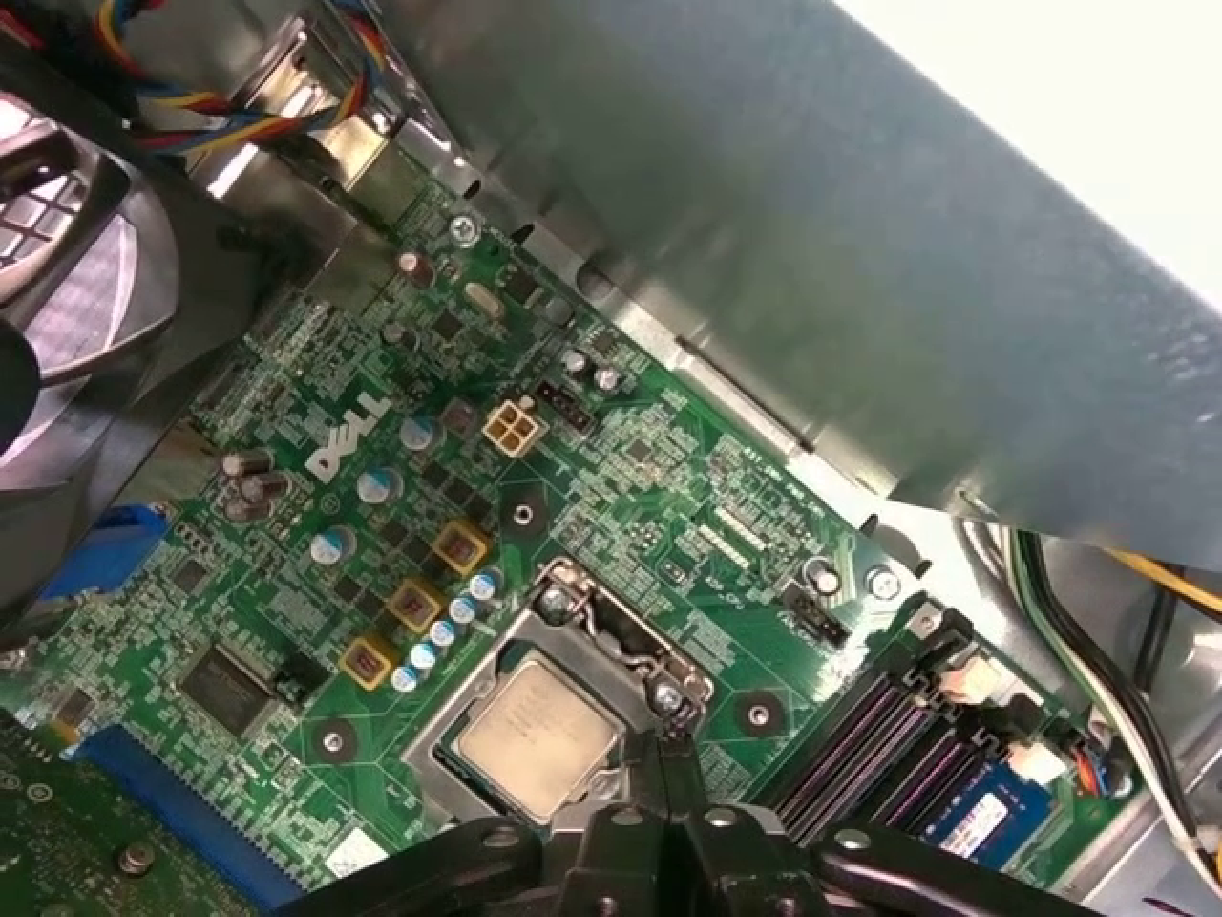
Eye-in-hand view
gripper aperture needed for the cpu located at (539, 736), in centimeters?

About 3.2 cm.

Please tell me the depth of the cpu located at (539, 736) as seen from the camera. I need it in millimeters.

Around 181 mm.

